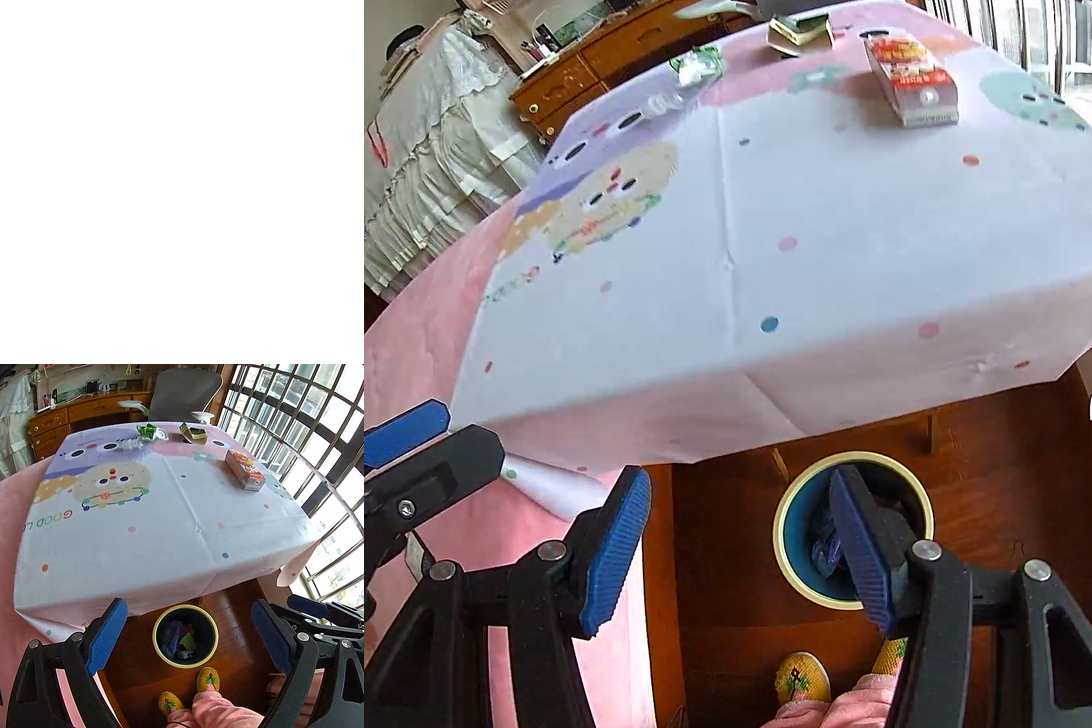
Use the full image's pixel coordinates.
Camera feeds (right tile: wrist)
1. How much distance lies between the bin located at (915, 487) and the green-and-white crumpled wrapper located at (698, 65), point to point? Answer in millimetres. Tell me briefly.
Best guess: 647mm.
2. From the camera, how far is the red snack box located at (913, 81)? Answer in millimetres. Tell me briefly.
Estimated at 223mm.
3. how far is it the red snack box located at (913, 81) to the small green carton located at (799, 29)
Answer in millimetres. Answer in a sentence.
My estimate is 299mm.
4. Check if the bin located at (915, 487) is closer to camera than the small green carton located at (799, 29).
no
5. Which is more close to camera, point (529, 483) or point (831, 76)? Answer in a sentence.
Point (831, 76) is nearer the lens.
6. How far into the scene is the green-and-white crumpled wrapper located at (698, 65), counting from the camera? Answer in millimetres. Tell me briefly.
Looks like 372mm.
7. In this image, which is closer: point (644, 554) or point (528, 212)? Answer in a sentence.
Point (528, 212) is the nearer one.
